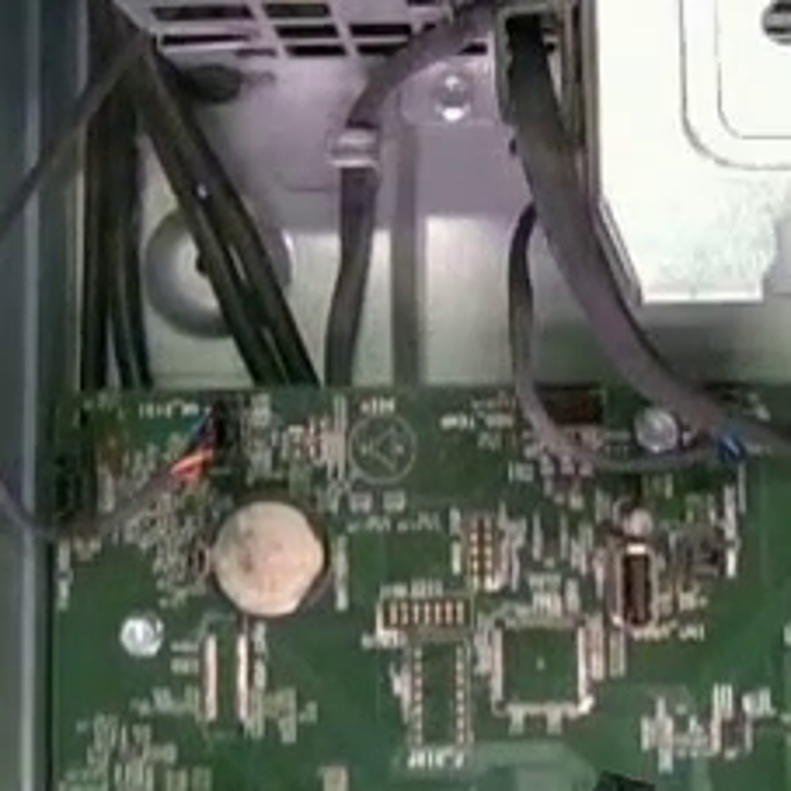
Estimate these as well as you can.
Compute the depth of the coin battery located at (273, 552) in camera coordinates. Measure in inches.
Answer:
The depth is 9.7 inches.
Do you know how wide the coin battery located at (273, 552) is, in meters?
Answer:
About 0.019 meters across.
